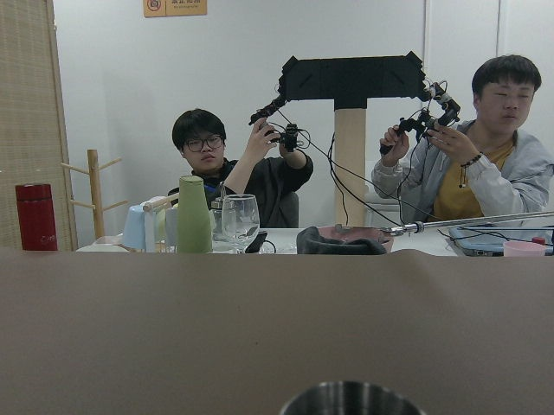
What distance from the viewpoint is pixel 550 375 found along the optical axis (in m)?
0.340

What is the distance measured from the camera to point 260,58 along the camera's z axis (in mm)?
2503

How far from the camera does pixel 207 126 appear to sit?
1.524 m

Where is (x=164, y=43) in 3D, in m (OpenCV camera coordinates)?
(-0.704, -1.041, 2.517)

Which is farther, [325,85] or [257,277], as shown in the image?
[325,85]

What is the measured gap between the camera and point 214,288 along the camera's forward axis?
21.92 inches

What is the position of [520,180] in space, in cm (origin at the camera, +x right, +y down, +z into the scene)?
(80.4, -9.8, 132.8)

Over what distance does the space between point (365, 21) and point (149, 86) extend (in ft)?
4.597

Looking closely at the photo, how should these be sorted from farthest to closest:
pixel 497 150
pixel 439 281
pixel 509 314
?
pixel 497 150 > pixel 439 281 > pixel 509 314

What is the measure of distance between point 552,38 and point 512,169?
1563 mm

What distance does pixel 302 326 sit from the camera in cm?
44.0

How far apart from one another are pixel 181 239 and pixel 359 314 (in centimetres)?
43.4

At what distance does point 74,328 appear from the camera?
447 mm

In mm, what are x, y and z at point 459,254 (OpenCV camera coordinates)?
(475, 117, 1052)

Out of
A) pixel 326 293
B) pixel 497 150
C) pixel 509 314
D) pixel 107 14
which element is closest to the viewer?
pixel 509 314

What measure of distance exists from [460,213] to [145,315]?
130.0 centimetres

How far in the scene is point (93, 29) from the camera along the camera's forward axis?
252.1 centimetres

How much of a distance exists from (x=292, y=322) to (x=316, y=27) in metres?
2.365

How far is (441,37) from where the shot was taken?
7.877 ft

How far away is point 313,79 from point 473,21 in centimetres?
170.3

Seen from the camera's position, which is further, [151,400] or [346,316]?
[346,316]

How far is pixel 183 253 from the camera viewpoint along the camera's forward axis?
730 millimetres

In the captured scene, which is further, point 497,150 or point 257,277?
point 497,150
